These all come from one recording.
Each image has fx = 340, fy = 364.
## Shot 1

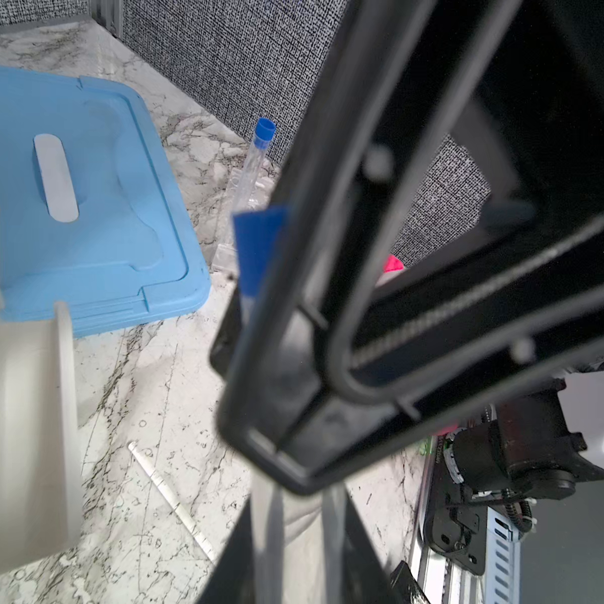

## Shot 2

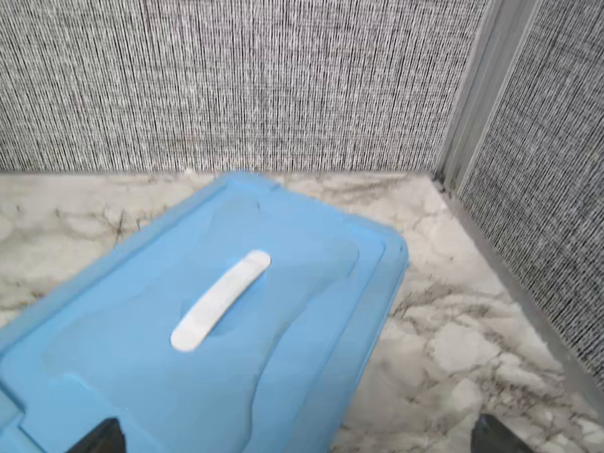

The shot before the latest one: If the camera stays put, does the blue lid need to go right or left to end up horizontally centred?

right

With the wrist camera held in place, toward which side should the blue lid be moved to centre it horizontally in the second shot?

right

